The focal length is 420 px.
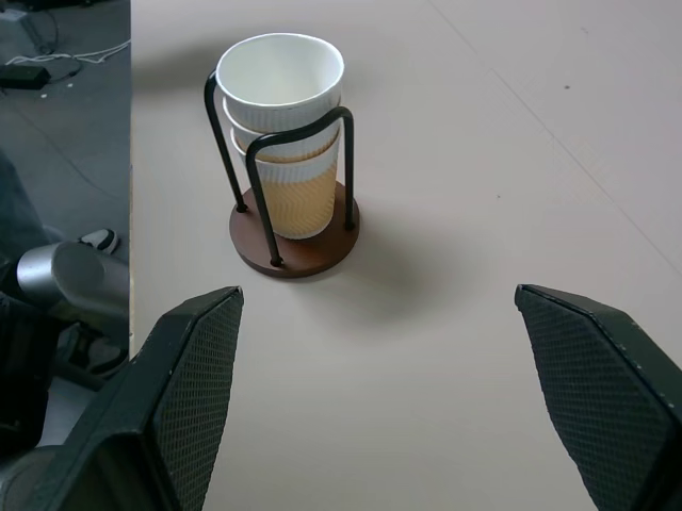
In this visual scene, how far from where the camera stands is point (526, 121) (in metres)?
0.394

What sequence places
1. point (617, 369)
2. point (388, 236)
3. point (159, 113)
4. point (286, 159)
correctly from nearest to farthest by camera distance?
point (617, 369) < point (286, 159) < point (388, 236) < point (159, 113)

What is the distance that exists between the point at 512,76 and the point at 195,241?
358 mm

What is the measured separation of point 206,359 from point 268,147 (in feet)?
0.579

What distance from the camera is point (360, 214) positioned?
1.094ft

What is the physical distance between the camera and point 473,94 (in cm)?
41.9

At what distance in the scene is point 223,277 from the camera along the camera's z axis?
30.6 cm

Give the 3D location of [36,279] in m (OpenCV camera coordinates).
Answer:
(-0.332, 0.025, 0.463)

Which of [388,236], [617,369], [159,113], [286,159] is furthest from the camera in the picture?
[159,113]

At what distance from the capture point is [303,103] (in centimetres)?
21.7

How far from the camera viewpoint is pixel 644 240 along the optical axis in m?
0.315

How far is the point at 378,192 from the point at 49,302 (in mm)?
389

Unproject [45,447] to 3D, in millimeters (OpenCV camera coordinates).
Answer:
(-265, 175, 381)

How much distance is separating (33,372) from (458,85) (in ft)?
1.651

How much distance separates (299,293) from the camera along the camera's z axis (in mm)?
296

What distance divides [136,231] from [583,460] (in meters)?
0.332

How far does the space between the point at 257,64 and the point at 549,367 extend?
234 mm

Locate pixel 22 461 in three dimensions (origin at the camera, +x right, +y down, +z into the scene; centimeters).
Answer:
(-26.7, 17.5, 35.7)

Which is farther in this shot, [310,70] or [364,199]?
[364,199]

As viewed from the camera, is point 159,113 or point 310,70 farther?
point 159,113

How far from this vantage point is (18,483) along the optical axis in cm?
33.8

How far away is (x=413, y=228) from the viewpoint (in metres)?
0.325

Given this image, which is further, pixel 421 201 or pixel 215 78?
pixel 421 201
